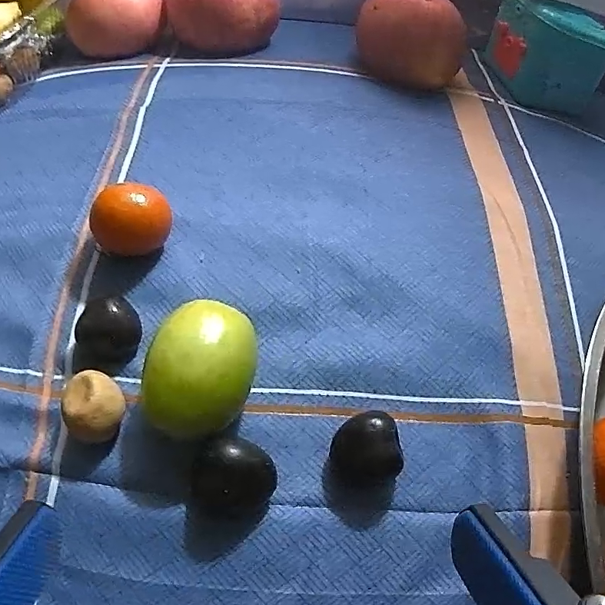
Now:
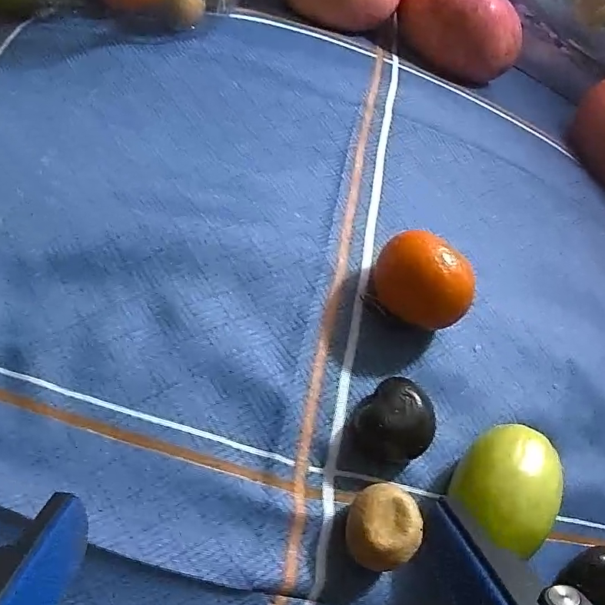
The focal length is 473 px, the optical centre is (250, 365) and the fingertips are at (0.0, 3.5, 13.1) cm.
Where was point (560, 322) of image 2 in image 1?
[307, 214]
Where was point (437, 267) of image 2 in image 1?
[127, 207]
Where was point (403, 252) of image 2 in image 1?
[100, 207]
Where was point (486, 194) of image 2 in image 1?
[231, 135]
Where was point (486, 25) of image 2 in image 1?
out of view
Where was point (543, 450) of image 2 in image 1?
[225, 318]
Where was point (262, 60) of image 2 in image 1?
[50, 105]
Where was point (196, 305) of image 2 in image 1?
out of view
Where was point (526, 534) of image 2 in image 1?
[207, 397]
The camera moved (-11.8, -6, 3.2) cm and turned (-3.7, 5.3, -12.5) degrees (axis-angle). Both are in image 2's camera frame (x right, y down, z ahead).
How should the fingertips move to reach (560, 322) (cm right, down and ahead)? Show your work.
Match in image 1: (307, 214)
Lens distortion: too large to triangulate
Depth ≈ 18.2 cm
Right of the camera ≈ 14.2 cm
Down from the camera ≈ -2.0 cm
From the fingertips = (right, down, depth) − fingertips = (14.2, -2.0, 18.2) − (0.0, 3.5, 13.1) = (14.2, -5.5, 5.1) cm
If I closed now, would that point be between the fingertips? no
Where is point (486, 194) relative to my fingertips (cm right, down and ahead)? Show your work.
Match in image 1: (231, 135)
Lens distortion: too large to triangulate
Depth ≈ 19.8 cm
Right of the camera ≈ 11.5 cm
Down from the camera ≈ -8.3 cm
From the fingertips = (right, down, depth) − fingertips = (11.5, -8.3, 19.8) − (0.0, 3.5, 13.1) = (11.5, -11.8, 6.7) cm
If I closed now, would that point be between the fingertips? no
